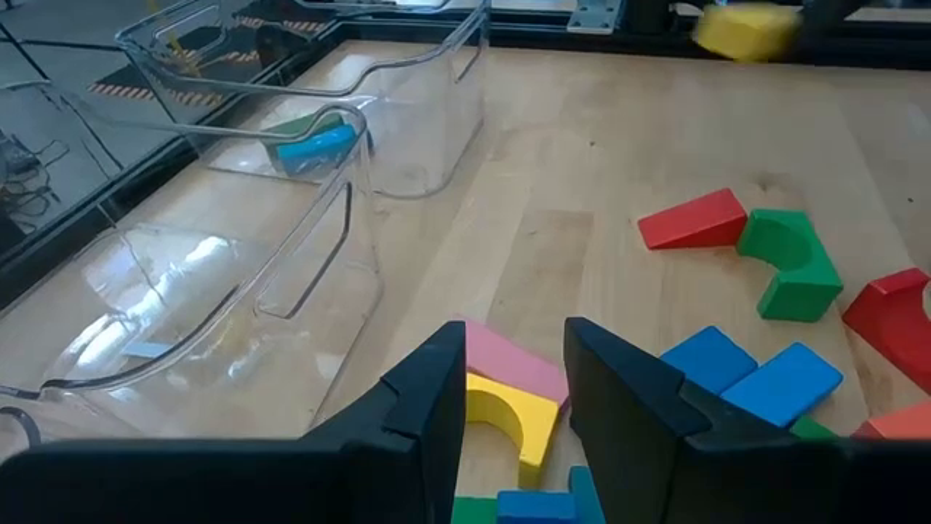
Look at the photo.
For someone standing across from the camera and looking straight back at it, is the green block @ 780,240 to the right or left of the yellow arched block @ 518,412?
Left.
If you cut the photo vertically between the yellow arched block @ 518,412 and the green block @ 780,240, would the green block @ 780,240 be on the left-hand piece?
No.
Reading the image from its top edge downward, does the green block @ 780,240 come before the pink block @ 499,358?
Yes.
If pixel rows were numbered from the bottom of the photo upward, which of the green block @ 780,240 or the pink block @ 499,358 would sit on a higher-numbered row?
The green block.
